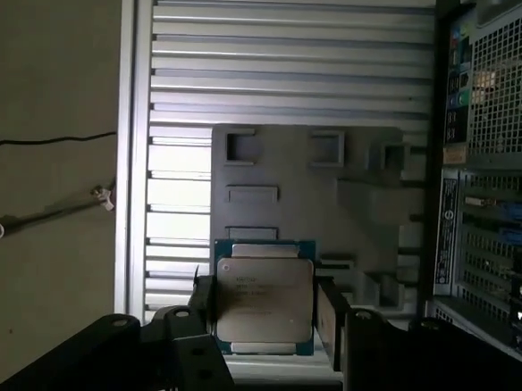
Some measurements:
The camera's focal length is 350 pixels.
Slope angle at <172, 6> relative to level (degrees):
0
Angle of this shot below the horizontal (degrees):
85
